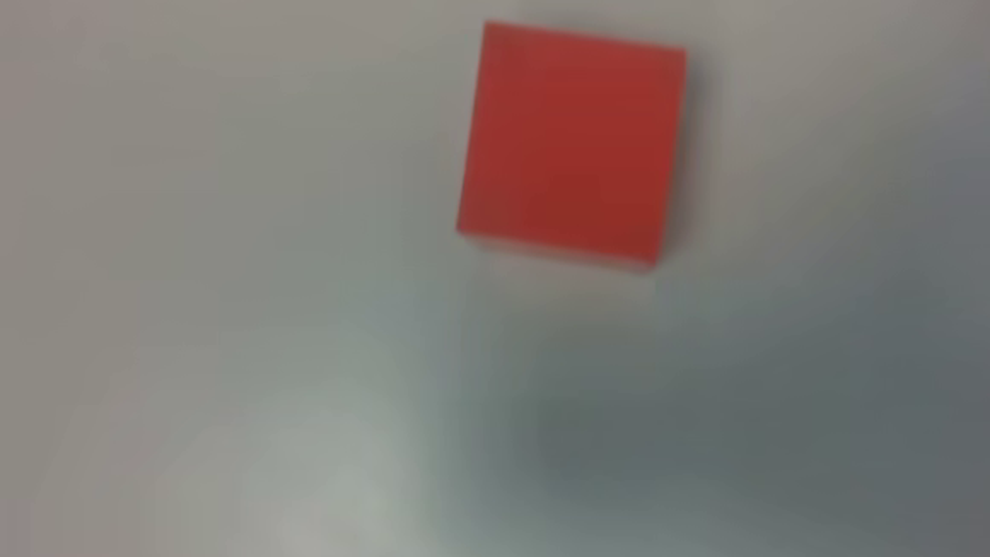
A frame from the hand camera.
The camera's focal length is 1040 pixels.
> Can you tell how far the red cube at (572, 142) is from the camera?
19.3 centimetres
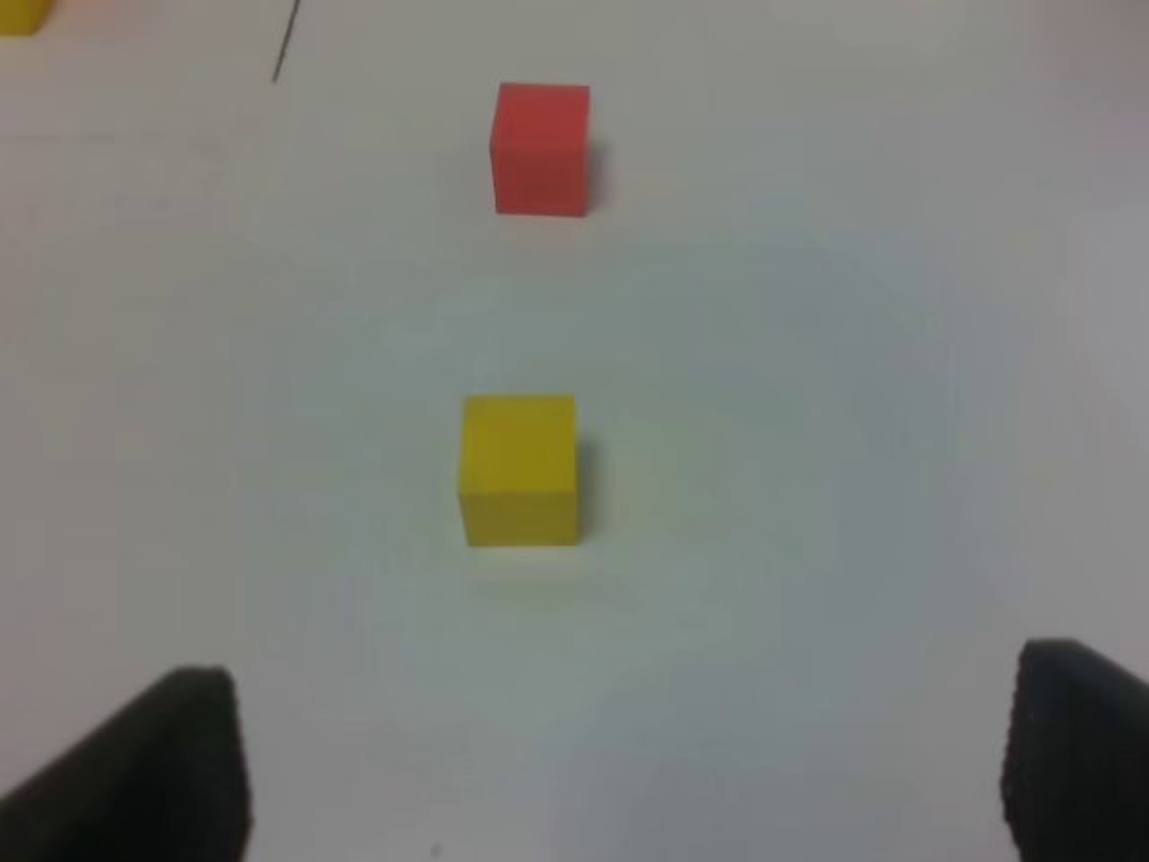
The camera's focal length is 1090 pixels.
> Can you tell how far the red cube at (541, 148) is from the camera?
45.2 centimetres
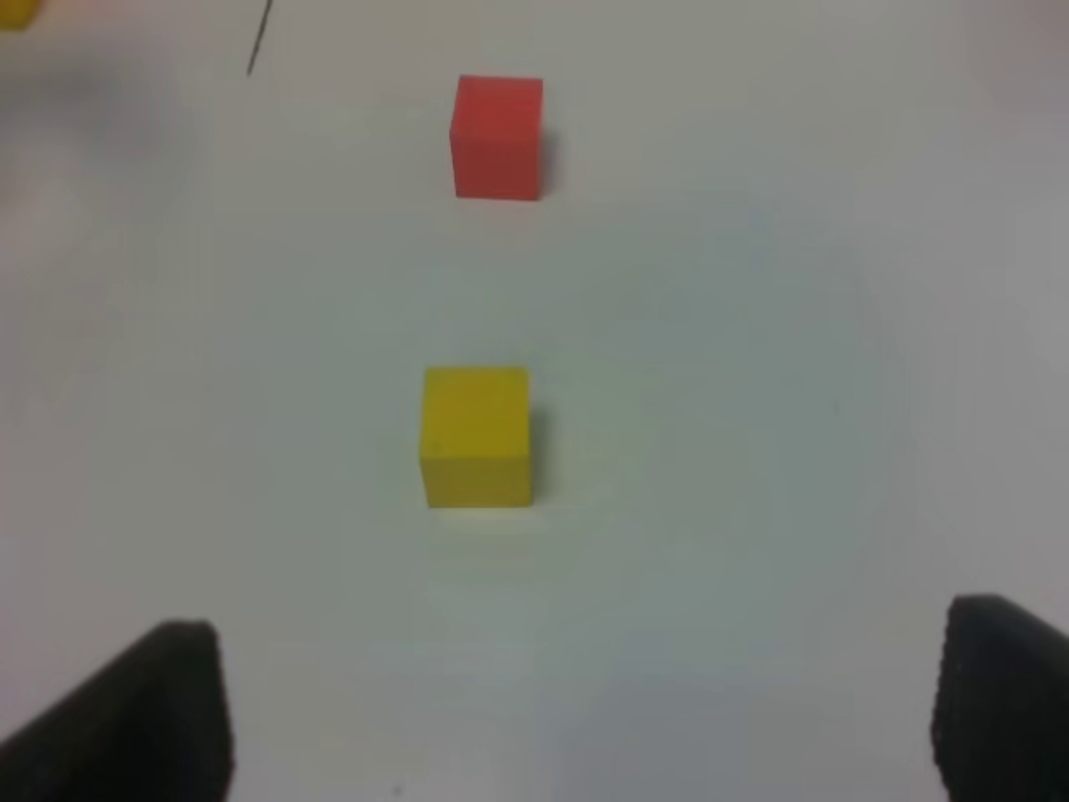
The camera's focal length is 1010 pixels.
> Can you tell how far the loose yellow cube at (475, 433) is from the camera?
35.4 centimetres
